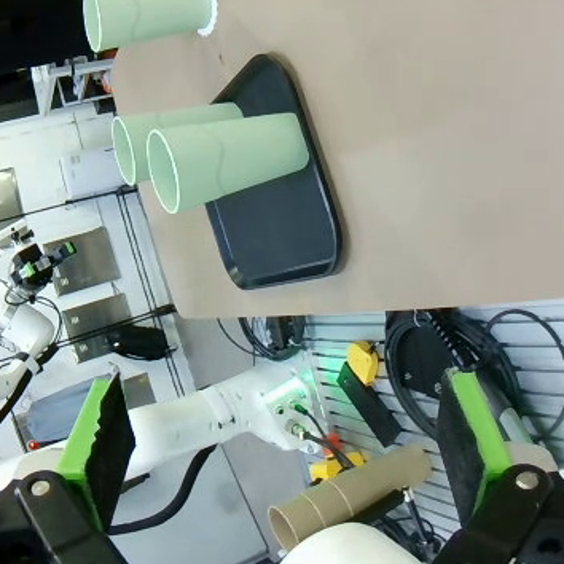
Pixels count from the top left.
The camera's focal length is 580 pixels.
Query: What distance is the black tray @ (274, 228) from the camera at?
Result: 73.7 cm
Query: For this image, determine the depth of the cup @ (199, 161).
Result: 54.6 cm
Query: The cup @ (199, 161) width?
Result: 7.1 cm
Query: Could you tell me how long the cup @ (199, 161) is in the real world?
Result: 16.5 cm
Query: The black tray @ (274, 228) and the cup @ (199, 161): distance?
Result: 21.4 cm
